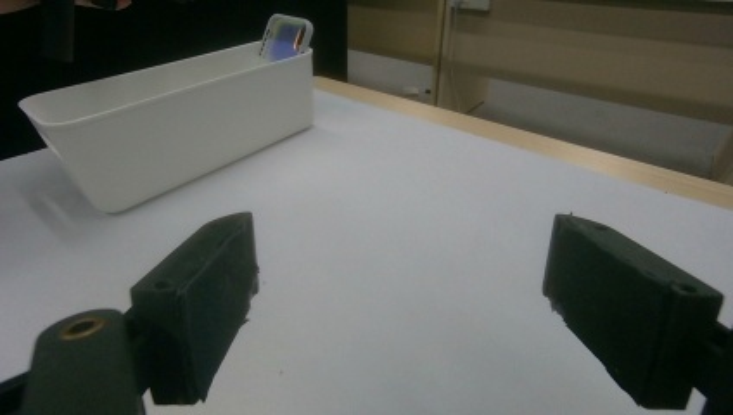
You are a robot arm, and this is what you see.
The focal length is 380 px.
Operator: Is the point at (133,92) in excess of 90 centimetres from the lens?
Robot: no
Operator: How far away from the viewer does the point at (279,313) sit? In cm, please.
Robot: 25.3 centimetres
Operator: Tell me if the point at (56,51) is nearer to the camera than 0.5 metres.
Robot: yes
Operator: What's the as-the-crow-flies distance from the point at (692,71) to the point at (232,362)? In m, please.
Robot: 1.605 metres
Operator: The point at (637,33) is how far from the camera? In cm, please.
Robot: 125.2 centimetres
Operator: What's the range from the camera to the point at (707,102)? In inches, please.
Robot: 48.7 inches
